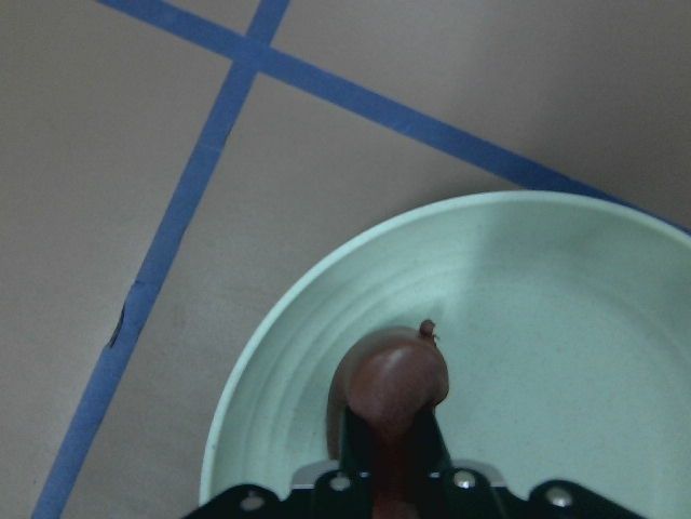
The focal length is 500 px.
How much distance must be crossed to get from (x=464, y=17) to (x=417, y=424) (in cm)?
14.1

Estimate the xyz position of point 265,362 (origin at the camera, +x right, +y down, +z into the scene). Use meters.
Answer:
(-0.027, 0.034, 0.161)

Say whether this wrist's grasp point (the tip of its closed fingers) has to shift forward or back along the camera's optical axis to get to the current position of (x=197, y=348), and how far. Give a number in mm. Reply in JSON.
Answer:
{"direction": "forward", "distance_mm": 20}

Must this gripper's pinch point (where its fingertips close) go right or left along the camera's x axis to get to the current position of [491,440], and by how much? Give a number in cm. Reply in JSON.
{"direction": "right", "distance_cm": 3.8}

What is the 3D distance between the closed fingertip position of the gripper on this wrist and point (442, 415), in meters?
0.03

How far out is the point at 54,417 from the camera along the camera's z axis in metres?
0.18

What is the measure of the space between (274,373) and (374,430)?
0.139 feet

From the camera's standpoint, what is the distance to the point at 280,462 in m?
0.17

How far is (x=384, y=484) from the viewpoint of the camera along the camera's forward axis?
0.14 meters

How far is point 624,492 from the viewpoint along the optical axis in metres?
0.17

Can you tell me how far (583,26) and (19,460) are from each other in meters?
0.26

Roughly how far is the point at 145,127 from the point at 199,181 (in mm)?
28

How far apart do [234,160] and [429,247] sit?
0.08 metres

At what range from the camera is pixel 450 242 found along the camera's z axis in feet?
0.54

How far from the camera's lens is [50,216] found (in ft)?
0.60

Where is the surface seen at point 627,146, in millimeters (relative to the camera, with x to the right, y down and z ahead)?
(99, -40, 178)

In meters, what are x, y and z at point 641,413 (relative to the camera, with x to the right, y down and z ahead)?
(0.102, 0.054, 0.174)

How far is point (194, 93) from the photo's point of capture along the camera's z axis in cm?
18.2

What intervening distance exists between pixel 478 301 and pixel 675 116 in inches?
3.82

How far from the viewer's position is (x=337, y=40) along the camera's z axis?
0.18 meters

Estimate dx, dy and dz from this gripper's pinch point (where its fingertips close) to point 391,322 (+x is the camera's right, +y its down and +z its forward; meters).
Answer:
(0.003, -0.036, 0.015)

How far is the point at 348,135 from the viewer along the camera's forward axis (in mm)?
180
